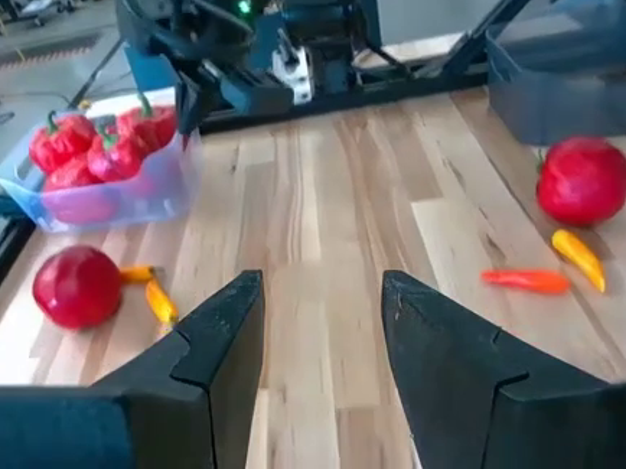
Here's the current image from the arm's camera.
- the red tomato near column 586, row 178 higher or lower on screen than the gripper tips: higher
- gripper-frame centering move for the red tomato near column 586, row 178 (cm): right: 21, down: 4
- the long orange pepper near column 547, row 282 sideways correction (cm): right: 18
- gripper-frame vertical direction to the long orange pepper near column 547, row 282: down
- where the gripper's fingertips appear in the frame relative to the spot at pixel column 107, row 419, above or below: above
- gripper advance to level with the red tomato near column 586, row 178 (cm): 24
